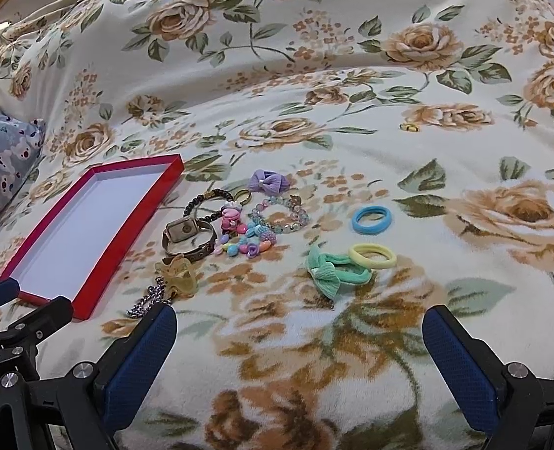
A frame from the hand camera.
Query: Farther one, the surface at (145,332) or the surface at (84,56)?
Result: the surface at (84,56)
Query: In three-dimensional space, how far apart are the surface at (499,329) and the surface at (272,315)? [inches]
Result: 6.3 inches
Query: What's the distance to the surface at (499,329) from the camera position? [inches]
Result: 6.0 inches
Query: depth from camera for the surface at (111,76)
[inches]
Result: 24.8 inches
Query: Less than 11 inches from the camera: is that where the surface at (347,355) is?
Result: yes
